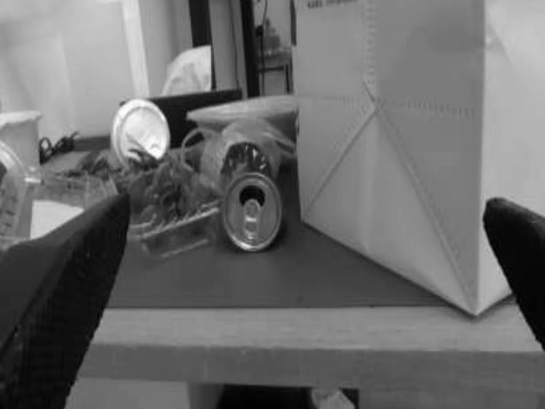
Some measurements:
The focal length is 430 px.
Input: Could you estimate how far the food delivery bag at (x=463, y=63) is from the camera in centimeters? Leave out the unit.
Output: 22.9
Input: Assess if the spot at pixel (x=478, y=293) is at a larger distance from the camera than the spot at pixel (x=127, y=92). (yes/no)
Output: No
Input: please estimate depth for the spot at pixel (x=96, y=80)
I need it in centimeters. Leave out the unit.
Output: 89.6
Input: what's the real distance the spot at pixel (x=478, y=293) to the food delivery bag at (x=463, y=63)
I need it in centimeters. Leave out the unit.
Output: 9.6
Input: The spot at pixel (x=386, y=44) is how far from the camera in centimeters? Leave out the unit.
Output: 28.4
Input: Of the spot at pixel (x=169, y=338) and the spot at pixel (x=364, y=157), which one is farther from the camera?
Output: spot at pixel (x=364, y=157)
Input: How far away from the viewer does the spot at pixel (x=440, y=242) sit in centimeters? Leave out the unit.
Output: 26.4
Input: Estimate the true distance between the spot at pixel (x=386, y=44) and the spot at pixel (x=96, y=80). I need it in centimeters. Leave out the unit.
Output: 76.6
